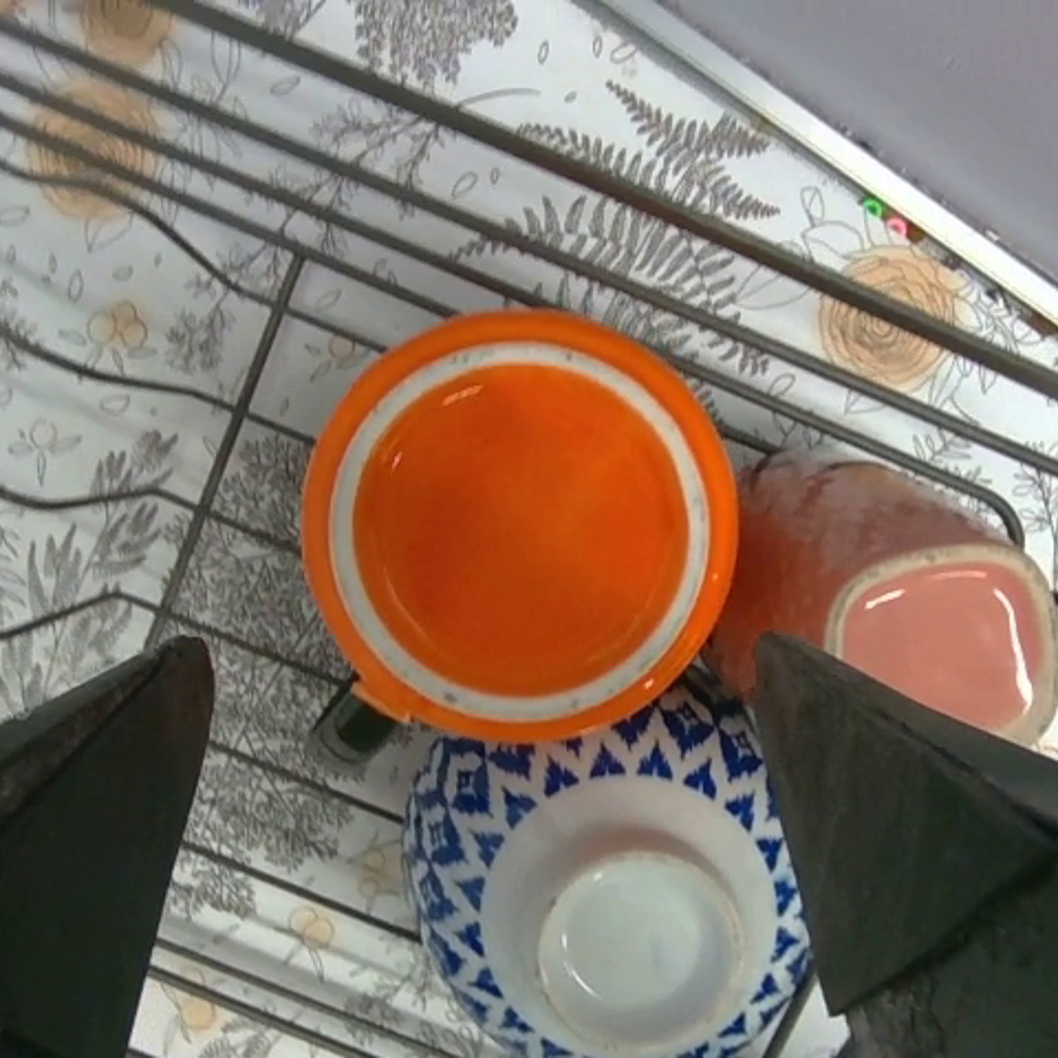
Question: what's the camera-frame offset from the blue patterned bowl located at (596, 849) to the cup located at (519, 497) (left/right, up/down, forward/back)? Measure in inches.
Answer: 0.7 inches to the left / 3.1 inches up / 1.4 inches back

Question: Would a finger opening of 1.3 inches be too small for the cup located at (519, 497)?
Answer: Yes

